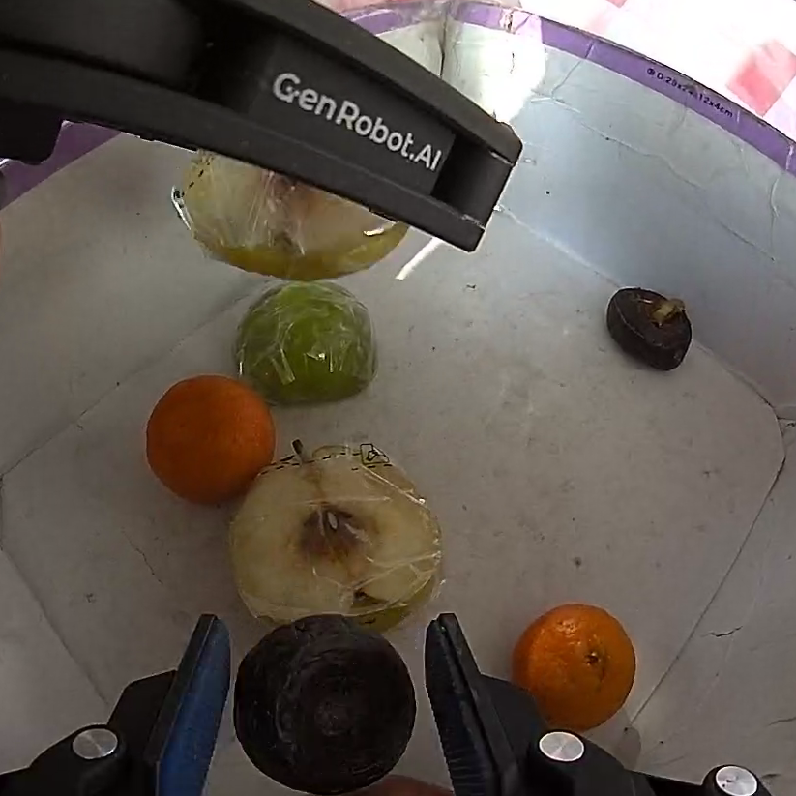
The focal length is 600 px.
What gripper opening do I need for the dark round fruit at (324,692) (cm)?
Somewhere near 3 centimetres.
Find the depth of the dark round fruit at (324,692). (in cm)
About 10 centimetres.
